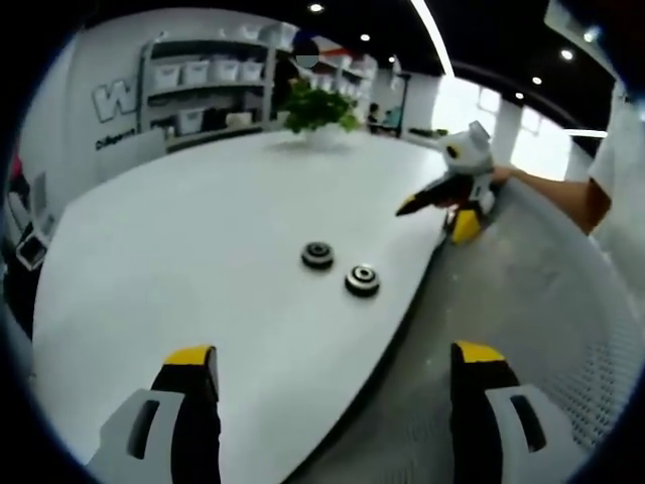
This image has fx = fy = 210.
<question>As seen in the photo, which lies farther from the camera: the surface at (328, 384) or the surface at (209, 233)? Return JSON.</question>
<answer>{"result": "surface at (209, 233)"}</answer>
<question>I'm wondering how far the surface at (209, 233) is from the surface at (328, 384). (in centimetres) Return JSON.</question>
<answer>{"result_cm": 29.5}</answer>
<question>What's the distance from my viewpoint to the surface at (261, 85), in centimetres? Return JSON.</question>
<answer>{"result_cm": 179.4}</answer>
<question>Tell me the distance from the viewpoint to the surface at (347, 213). (in centimetres) Return JSON.</question>
<answer>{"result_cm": 41.4}</answer>
<question>Quick one: the surface at (415, 259) or the surface at (432, 113), which is farther out from the camera? Return JSON.</question>
<answer>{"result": "surface at (432, 113)"}</answer>
<question>What's the depth to the surface at (390, 154), in centimetres? Return JSON.</question>
<answer>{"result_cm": 97.4}</answer>
